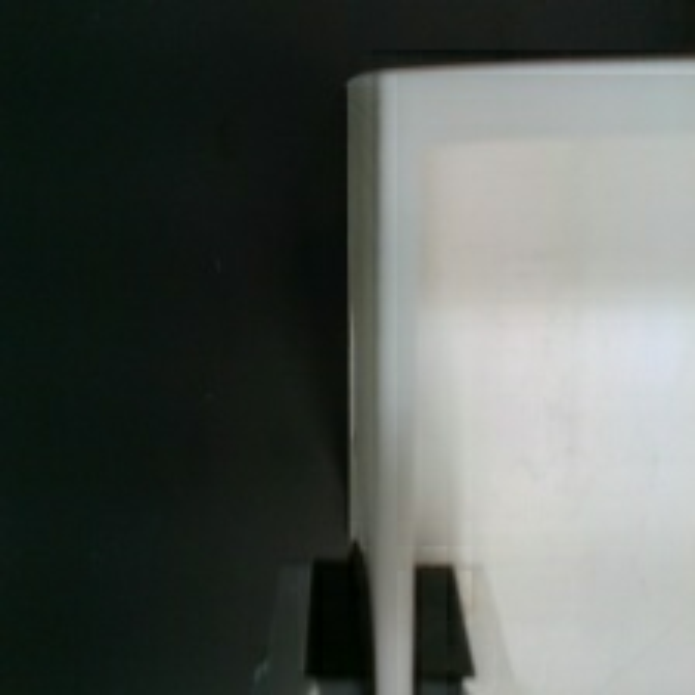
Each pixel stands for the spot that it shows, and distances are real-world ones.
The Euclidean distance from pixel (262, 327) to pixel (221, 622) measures 70 mm.
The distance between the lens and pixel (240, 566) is 190 mm.
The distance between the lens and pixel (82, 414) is 179 mm.
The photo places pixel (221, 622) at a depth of 193 mm.
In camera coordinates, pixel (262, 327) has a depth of 175 mm.
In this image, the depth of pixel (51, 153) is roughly 164 mm.
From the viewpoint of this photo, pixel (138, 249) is 170 mm away.
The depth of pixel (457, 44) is 156 mm.
